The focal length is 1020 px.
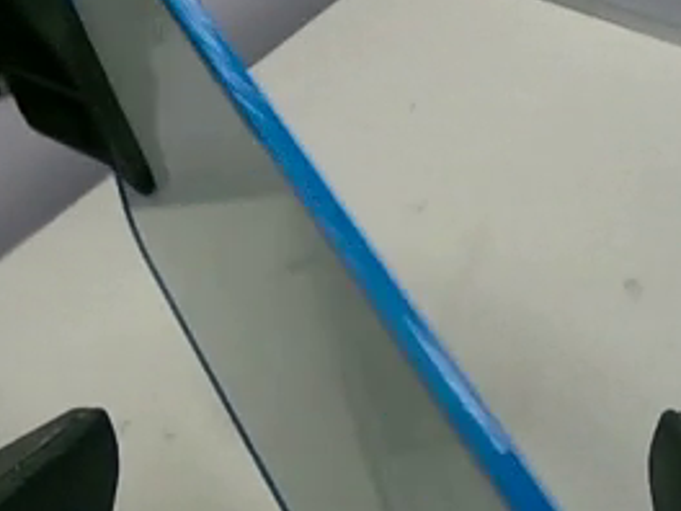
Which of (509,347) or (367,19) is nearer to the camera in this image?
(509,347)

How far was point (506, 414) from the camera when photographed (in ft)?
2.280

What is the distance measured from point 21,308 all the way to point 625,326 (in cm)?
50.4

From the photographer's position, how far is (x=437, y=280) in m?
0.792

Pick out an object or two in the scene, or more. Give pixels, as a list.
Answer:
- whiteboard (339, 447)

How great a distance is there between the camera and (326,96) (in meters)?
0.983

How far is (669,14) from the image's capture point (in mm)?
954

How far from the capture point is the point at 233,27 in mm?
1073

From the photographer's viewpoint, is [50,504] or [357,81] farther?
[357,81]

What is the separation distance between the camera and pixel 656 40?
36.71 inches

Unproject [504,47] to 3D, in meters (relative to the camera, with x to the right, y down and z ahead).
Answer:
(0.158, -0.199, 0.975)

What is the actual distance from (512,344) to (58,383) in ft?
1.179

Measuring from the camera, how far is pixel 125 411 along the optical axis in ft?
2.550

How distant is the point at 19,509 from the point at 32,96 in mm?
273

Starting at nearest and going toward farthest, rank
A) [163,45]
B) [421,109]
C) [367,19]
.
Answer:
[163,45], [421,109], [367,19]

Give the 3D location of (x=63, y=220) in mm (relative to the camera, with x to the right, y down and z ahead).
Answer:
(-255, -32, 950)

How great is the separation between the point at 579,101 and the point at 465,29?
16.6 cm

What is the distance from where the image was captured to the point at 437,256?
809mm
